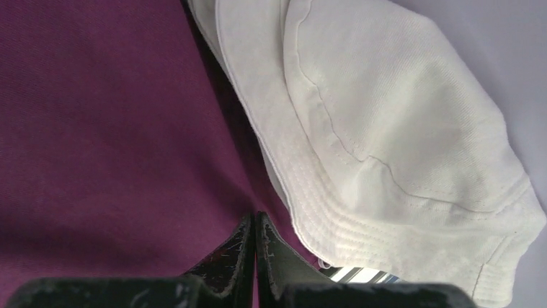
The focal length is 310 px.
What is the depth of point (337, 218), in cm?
20.3
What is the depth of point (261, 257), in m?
0.09
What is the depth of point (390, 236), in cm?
22.5
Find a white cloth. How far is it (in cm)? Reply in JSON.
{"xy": [375, 115], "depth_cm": 13.9}
